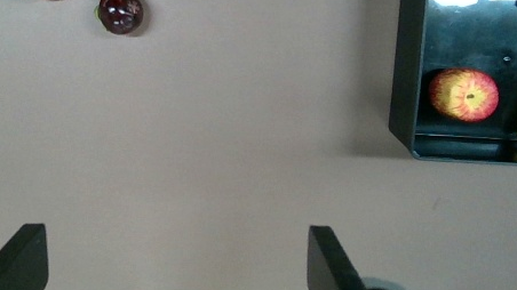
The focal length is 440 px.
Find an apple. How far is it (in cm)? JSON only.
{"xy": [463, 95], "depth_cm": 54.5}
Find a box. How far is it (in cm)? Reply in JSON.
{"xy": [404, 65], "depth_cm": 56.8}
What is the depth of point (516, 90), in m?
0.607
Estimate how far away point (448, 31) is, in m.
0.603
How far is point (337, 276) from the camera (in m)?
0.117
